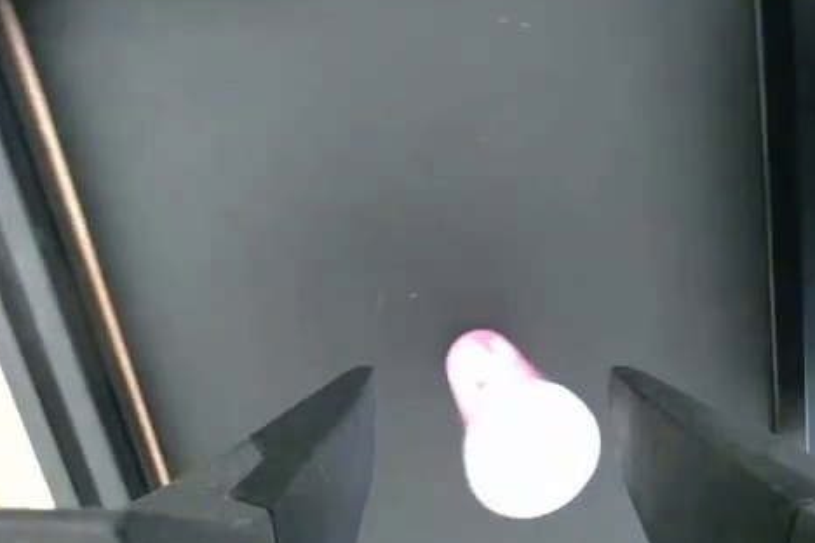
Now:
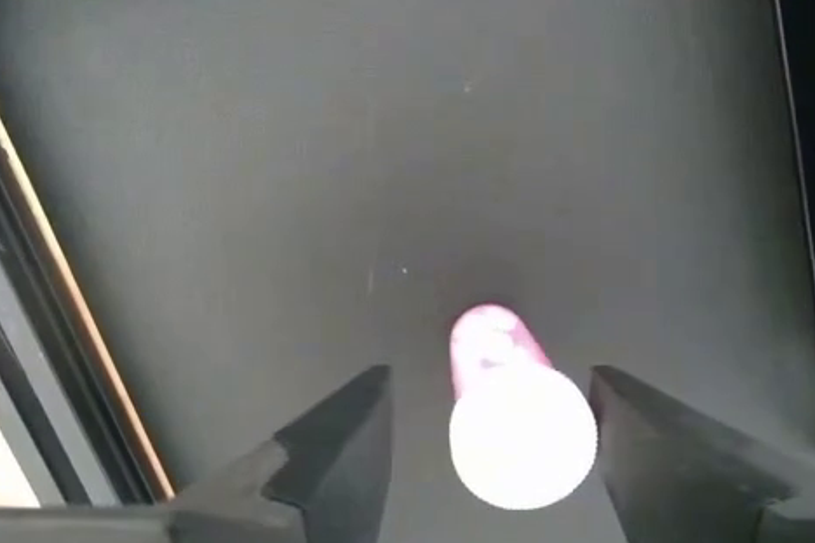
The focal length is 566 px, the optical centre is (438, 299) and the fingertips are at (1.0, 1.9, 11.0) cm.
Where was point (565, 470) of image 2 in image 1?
[566, 479]
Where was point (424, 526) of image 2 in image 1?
[418, 528]
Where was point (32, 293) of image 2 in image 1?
[62, 282]
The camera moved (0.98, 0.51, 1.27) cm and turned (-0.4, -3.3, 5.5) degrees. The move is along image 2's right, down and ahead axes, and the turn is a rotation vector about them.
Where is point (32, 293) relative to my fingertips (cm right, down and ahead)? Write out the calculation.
In image 1: (62, 282)
Lens distortion: small
With the camera's turn undone = (62, 282) rotated by (0.4, 3.3, -5.5) degrees = (107, 312)
Parallax in x = 107 − 32 = 75 px
Pixels from centre = 107 − 438 = -331 px
Depth = (focal length × move right − pixels from centre × move ahead) ÷ parallax = (566 × 0.98 − (-331) × 1.27) ÷ 75 = (554.68 − (-420.37)) ÷ 75 = 975.05 ÷ 75 = 13.0 cm
Right of the camera ≈ -9.5 cm
Down from the camera ≈ -0.1 cm
From the fingertips = (right, down, depth) − fingertips = (-9.5, -0.1, 13.0) − (1.0, 1.9, 11.0) = (-10.5, -2.0, 2.0) cm
Would closing now pinch that exact spot? no
